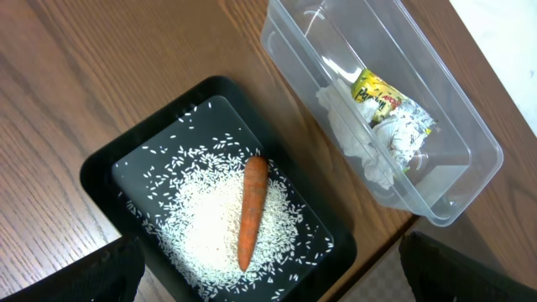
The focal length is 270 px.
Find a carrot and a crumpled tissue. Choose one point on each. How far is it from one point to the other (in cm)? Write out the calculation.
Carrot: pixel (251, 209), depth ≈ 31.0 cm
Crumpled tissue: pixel (352, 137), depth ≈ 31.6 cm
Gap across the image ≈ 14.3 cm
Depth gap = 31.6 − 31.0 = 0.6 cm
Distance = √(gap across the image² + depth gap²) = √(14.3² + 0.6²) = 14.3 cm
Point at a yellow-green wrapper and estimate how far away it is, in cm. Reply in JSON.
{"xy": [382, 100], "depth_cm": 35.0}
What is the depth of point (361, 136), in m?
0.294
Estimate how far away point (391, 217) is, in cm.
38.1
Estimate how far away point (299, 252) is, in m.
0.340
